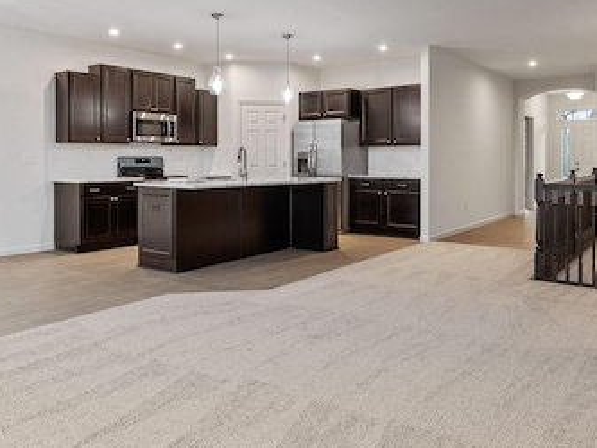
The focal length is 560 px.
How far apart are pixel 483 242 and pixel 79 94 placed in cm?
565

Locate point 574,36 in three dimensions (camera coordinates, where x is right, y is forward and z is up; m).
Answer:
(3.47, 6.82, 2.36)

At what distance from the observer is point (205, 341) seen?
3.56 m

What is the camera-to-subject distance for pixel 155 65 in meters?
8.09

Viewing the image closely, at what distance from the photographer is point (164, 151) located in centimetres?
830

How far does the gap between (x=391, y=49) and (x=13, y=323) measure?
603 cm

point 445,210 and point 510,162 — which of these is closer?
point 445,210

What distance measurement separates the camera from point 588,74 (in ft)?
32.5

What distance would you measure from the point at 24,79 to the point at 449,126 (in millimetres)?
5827

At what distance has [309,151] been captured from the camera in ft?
29.4

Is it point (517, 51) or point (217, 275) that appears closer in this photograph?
point (217, 275)

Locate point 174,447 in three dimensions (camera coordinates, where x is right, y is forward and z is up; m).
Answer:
(-0.49, 2.31, -0.87)

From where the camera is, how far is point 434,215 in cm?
798

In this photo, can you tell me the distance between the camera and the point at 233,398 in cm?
274

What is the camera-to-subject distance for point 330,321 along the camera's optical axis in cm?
398

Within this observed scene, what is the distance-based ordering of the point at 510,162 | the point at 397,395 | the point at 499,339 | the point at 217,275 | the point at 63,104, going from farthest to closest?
the point at 510,162 → the point at 63,104 → the point at 217,275 → the point at 499,339 → the point at 397,395

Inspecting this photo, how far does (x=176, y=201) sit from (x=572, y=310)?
361cm

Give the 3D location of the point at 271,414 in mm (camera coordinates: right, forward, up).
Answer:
(-120, 2583, -833)

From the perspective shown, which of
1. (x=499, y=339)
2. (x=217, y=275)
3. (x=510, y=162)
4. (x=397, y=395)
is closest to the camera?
(x=397, y=395)

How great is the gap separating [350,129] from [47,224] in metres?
4.63

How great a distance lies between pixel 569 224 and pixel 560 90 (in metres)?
5.50

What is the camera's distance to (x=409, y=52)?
816cm

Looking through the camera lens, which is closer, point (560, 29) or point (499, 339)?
point (499, 339)
